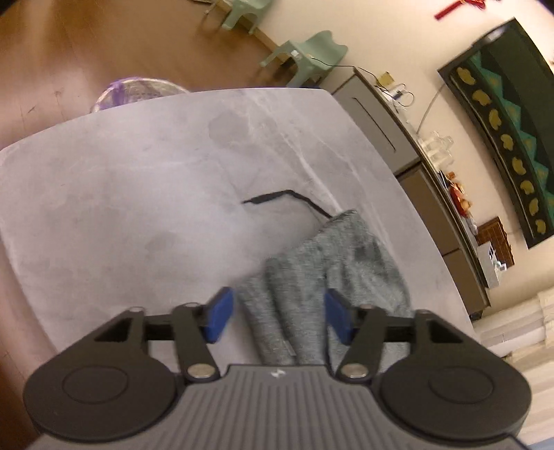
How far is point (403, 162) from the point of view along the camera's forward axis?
4.322 ft

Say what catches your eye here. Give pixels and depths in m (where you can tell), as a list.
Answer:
- black drawstring (271, 196): 0.266 m
- grey table (138, 193): 0.168 m
- grey knit garment (332, 266)
- purple mesh basket (138, 92)
- long cabinet (426, 193): 1.282 m

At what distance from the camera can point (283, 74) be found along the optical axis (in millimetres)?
1624

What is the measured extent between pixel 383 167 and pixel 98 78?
46.35 inches

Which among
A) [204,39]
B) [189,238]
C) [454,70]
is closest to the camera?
[189,238]

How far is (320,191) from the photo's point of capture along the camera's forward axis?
33.1 centimetres

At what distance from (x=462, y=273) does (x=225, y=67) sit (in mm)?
1988

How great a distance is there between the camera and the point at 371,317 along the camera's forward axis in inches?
3.33

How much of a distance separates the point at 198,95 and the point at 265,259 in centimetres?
20.3

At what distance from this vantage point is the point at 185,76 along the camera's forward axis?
1.048 metres

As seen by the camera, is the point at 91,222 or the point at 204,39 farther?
the point at 204,39

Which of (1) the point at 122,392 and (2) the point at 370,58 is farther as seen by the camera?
(2) the point at 370,58

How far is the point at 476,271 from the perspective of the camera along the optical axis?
1.257 meters

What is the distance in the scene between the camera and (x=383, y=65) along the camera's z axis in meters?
1.341

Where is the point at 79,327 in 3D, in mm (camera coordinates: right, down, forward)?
(-127, 62, 108)

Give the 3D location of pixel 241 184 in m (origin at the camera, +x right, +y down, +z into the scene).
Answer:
(-0.041, -0.043, 0.245)

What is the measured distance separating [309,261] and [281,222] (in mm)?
60

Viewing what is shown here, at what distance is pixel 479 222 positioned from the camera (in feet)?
4.594
